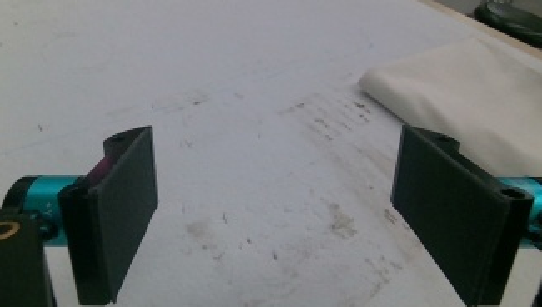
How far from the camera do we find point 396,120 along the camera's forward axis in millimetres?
280

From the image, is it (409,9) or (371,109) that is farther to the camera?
(409,9)

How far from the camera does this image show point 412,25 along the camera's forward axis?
448 millimetres

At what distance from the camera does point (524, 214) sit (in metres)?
0.072

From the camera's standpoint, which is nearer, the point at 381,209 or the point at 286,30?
the point at 381,209

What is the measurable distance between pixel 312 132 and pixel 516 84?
0.680 ft

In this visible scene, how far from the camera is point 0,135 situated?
183 mm

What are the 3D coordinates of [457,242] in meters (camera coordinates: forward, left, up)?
(0.084, -0.041, -0.020)

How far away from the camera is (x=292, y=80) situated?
11.39 inches

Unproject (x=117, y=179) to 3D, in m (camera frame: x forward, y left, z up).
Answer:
(0.078, 0.034, -0.006)

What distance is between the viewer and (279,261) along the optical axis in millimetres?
170

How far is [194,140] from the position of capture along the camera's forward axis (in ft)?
0.703

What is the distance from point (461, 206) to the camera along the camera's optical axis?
0.083 meters

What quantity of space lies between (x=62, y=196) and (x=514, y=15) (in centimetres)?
181.5

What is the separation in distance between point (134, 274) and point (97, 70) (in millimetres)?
158

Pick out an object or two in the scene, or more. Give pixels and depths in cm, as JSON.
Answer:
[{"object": "cloth", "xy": [491, 89], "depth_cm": 31.4}]

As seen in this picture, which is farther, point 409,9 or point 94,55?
point 409,9
